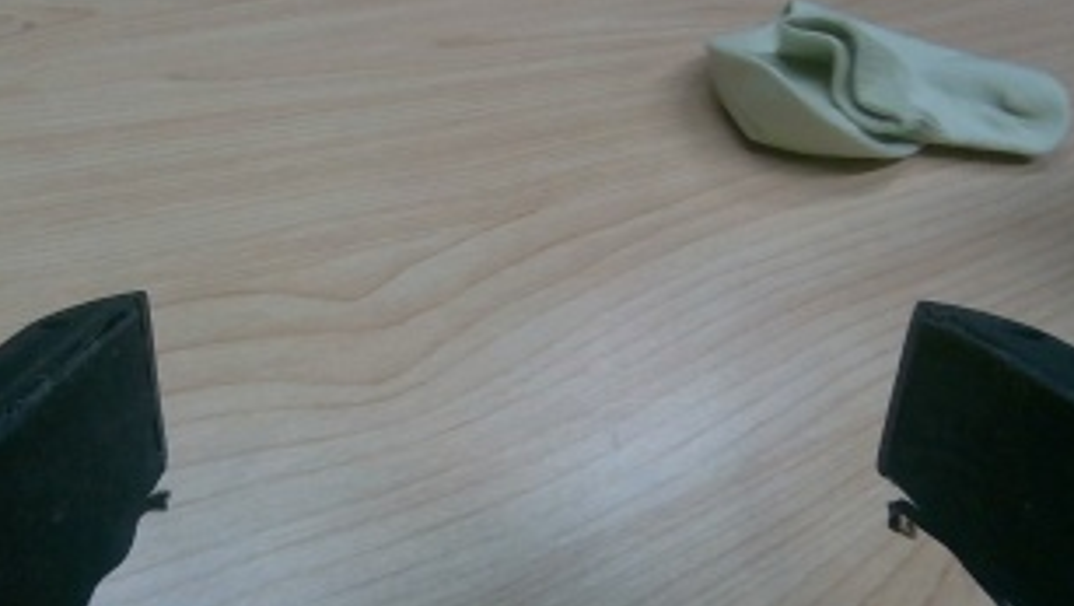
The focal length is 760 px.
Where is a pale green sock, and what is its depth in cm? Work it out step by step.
Location: (865, 110)
Edges: (712, 54), (1058, 141)
Size in pixels = √((1058 - 712)² + (141 - 54)²) = 357 px
Physical size ≈ 12.0 cm
Depth = focal length · physical size / size in pixels = 760 · 12.0 / 357 = 25.5 cm
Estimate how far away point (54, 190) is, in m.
0.196
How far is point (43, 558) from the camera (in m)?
0.067
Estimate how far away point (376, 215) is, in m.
0.201
